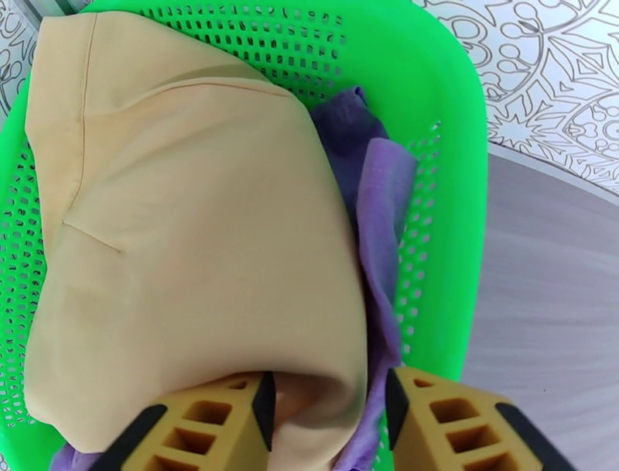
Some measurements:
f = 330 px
Query: Tell me how far into the scene the surface at (522, 53) sits, measured from the camera.
(a) 19.6 centimeters
(b) 44.9 centimeters
(c) 29.7 centimeters
(d) 13.0 centimeters
Result: (d) 13.0 centimeters
Query: Give me the range from the camera to the surface at (435, 170).
(a) 20.5 centimeters
(b) 12.5 centimeters
Result: (b) 12.5 centimeters
Query: The surface at (460, 405) — depth?
(a) 12.9 centimeters
(b) 6.6 centimeters
(c) 25.0 centimeters
Result: (b) 6.6 centimeters
Query: The surface at (506, 114) closer than 26 centimeters to the lens?
(a) No
(b) Yes
Result: (b) Yes
Query: The surface at (542, 138) — depth?
(a) 87.7 centimeters
(b) 41.0 centimeters
(c) 19.2 centimeters
(d) 187.6 centimeters
Result: (c) 19.2 centimeters
Query: Given 30 centimeters, is the surface at (456, 72) nearer the camera than that?
(a) No
(b) Yes
Result: (b) Yes
Query: Tell me the distance from the viewpoint to the surface at (425, 454).
(a) 9.5 centimeters
(b) 5.1 centimeters
Result: (b) 5.1 centimeters
Query: how far between the surface at (460, 405) and the surface at (435, 170)
(a) 9.1 centimeters
(b) 16.0 centimeters
Result: (a) 9.1 centimeters
